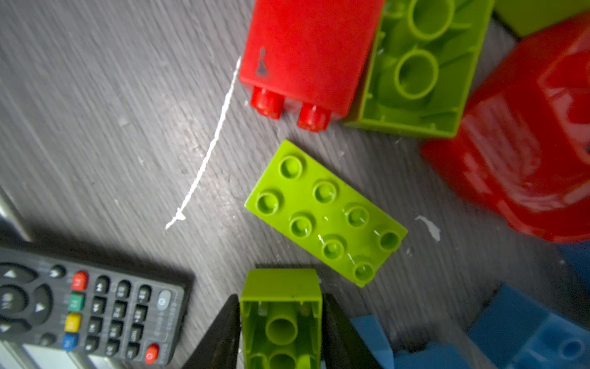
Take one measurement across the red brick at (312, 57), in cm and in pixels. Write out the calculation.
Actual size ≈ 3.1 cm
Opposite edges: (246, 42), (362, 69)
Size in pixels = √((362 - 246)² + (69 - 42)²) = 119 px
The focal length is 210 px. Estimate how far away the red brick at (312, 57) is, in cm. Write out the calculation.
Depth = focal length · actual size / size in pixels = 210 · 3.1 / 119 = 5.5 cm
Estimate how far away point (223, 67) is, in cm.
8.5
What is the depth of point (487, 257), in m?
0.097
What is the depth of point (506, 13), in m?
0.073
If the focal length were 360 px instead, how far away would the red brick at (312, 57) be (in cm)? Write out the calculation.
Depth = focal length · actual size / size in pixels = 360 · 3.1 / 119 = 9.4 cm
